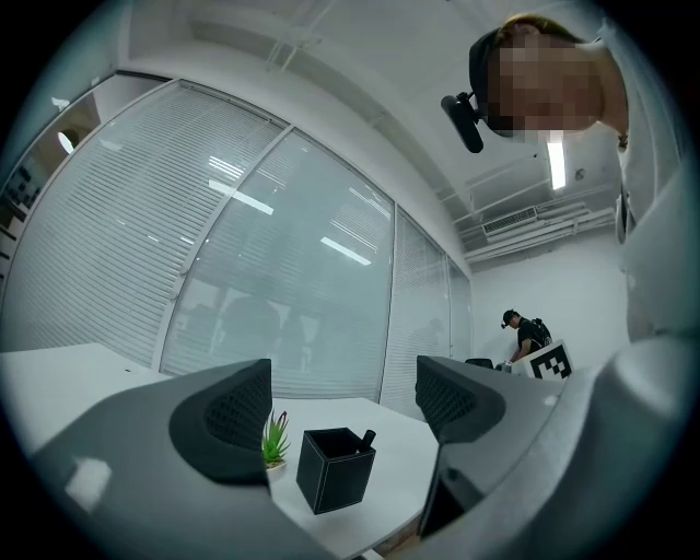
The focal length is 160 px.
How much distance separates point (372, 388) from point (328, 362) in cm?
35.3

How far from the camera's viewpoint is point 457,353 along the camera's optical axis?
5.650 feet

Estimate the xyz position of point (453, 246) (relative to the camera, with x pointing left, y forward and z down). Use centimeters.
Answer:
(-163.4, 232.1, -52.2)

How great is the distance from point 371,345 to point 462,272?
7.455 ft

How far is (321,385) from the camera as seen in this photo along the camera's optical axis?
2.260ft

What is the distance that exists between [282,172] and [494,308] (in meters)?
3.37

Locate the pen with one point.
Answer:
(366, 440)

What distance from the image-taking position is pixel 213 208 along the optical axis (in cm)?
54.9

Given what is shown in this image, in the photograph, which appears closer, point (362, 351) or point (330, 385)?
point (330, 385)

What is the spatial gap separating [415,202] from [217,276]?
1958mm

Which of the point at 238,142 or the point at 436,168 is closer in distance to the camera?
the point at 238,142

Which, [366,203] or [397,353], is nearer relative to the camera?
[397,353]

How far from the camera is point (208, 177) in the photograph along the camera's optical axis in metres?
0.54

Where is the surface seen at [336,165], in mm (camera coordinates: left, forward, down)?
(97, 1071, -842)

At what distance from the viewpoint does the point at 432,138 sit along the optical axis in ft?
5.05

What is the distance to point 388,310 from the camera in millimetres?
1069

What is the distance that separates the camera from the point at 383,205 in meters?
1.32

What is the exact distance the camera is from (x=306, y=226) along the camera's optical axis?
820 millimetres
